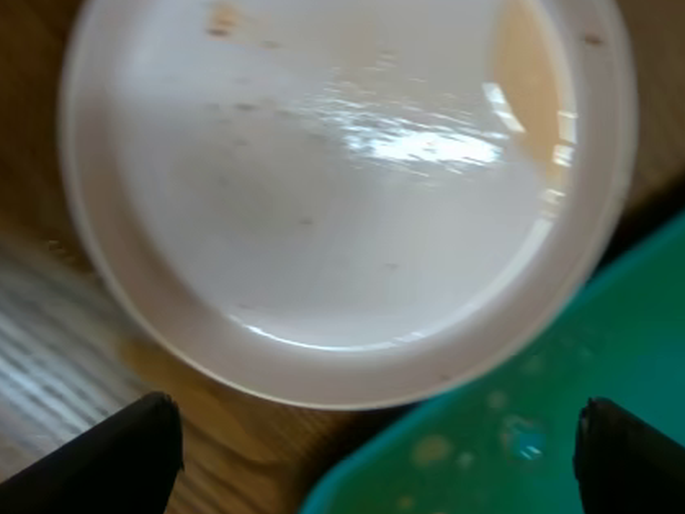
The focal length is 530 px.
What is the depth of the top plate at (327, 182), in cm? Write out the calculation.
True size ≈ 19.8 cm
Opposite edges: (62, 173), (631, 173)
Size in the image = 631 - 62 = 569 px
Depth = focal length × true size / size in the image = 530 × 19.8 / 569 = 18.4 cm
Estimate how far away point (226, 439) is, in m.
0.21
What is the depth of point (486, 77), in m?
0.20
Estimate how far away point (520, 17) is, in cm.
18.6
